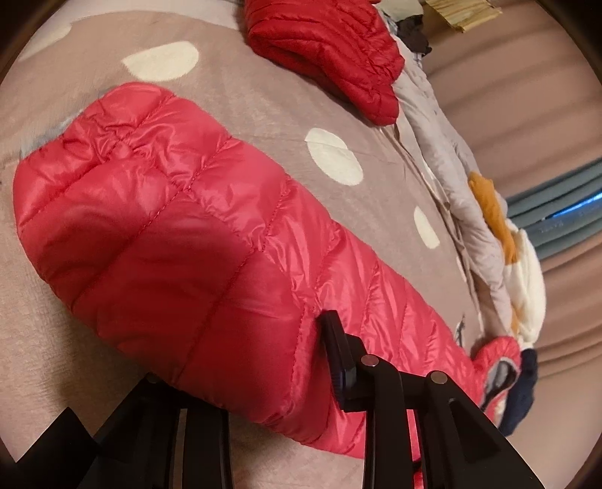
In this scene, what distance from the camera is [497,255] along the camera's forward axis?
40.1 cm

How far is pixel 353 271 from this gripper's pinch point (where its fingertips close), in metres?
0.042

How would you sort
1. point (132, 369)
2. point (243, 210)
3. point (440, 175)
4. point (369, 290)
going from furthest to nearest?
point (440, 175) → point (369, 290) → point (243, 210) → point (132, 369)

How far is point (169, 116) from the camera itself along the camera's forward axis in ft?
0.294

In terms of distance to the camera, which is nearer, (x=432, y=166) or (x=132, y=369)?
(x=132, y=369)

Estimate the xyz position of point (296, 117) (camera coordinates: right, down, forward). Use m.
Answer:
(-0.004, -0.124, 0.176)

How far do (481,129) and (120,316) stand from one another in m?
1.398

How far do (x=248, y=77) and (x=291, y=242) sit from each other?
163 mm

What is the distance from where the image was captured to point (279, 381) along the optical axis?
8.2 cm

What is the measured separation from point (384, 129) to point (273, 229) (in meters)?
0.312

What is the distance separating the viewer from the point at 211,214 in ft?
0.307

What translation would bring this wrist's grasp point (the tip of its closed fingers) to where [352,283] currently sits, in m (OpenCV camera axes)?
(0.030, -0.020, 0.002)

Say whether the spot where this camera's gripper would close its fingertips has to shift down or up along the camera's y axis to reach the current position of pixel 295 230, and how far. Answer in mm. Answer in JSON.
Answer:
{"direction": "up", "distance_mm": 49}

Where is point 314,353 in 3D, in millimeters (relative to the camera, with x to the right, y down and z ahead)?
(6, 43, 100)

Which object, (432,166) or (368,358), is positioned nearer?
(368,358)

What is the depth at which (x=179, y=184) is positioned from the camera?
0.089 metres

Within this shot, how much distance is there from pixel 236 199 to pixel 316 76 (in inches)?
8.63

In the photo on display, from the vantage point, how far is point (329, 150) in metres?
0.190

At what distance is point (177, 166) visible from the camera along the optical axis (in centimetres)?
8.9

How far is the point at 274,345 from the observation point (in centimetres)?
8.8

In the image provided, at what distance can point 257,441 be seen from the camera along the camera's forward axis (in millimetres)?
86

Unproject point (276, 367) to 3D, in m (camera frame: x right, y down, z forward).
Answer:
(-0.010, 0.043, 0.084)

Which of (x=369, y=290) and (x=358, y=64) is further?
(x=358, y=64)

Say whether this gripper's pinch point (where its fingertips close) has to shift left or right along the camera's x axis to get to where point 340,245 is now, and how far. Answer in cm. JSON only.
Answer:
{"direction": "right", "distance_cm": 2.4}

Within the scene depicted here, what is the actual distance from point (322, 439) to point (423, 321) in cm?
12.7

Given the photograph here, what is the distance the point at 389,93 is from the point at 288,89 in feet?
0.532

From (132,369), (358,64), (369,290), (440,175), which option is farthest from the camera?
(440,175)
